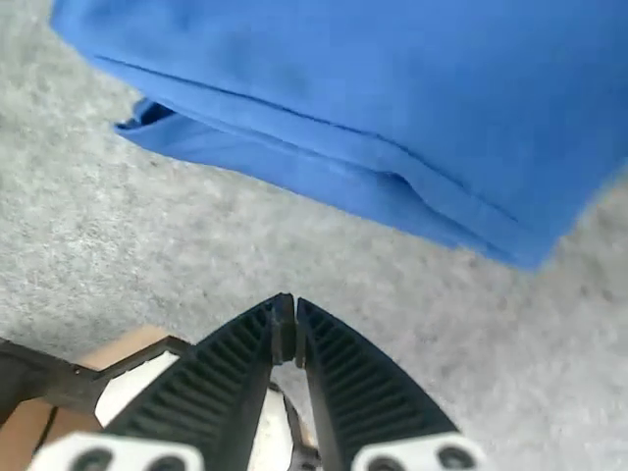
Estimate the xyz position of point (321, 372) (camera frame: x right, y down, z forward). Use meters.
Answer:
(-0.001, 0.031, 0.099)

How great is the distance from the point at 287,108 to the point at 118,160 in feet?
0.23

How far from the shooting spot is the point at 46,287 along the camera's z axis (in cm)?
21.2

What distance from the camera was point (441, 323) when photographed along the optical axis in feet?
0.66

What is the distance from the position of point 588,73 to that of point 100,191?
181 millimetres

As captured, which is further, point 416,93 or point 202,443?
point 416,93

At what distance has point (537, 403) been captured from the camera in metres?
0.22

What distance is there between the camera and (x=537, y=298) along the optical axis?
0.19 metres

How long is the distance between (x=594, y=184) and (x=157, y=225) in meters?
0.17

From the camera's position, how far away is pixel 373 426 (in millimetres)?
84

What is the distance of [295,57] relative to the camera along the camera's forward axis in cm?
14.5

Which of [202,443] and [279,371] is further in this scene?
[279,371]

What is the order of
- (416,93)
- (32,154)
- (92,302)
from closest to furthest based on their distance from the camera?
(416,93), (32,154), (92,302)

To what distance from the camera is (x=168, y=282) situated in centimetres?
20.3

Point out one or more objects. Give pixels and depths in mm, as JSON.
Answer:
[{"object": "blue shirt", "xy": [392, 98], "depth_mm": 149}]

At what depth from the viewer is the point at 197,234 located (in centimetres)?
18.7

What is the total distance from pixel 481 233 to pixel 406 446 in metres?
0.12

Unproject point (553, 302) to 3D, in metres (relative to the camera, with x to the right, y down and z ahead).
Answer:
(0.097, 0.028, 0.188)
